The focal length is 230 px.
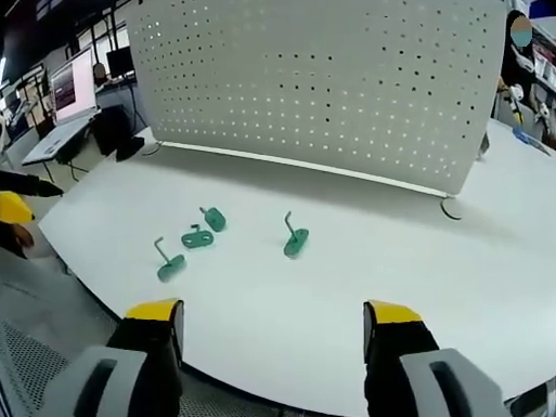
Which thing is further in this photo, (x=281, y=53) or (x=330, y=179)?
(x=330, y=179)

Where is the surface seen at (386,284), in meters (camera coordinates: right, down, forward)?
(0.133, 0.094, 0.249)

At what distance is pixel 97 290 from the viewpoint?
0.241 meters

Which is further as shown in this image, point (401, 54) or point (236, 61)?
point (236, 61)

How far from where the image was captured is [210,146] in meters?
0.480

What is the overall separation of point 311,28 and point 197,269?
0.369 metres

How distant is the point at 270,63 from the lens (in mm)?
310

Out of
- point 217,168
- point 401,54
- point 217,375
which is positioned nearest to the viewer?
point 217,375

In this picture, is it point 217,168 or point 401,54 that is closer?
point 401,54

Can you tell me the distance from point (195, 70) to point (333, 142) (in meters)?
0.291

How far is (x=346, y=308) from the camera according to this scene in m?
0.233

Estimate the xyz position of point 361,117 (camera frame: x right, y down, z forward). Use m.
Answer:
(0.132, -0.140, 0.322)

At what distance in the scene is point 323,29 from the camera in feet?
0.807

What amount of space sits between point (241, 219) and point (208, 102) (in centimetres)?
24.6

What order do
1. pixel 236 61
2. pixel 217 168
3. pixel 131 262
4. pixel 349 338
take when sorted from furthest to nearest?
pixel 217 168 > pixel 236 61 > pixel 131 262 > pixel 349 338

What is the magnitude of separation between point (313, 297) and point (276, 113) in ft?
0.972

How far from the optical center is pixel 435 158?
31.3 centimetres

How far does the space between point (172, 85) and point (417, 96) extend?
1.508ft

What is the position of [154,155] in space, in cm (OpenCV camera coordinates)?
(-30.9, -13.0, 50.3)

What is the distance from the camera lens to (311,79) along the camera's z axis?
0.308 m

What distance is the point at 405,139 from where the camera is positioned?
1.033 ft

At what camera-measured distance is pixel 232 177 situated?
0.416 meters

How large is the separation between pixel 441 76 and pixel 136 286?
20.31 inches
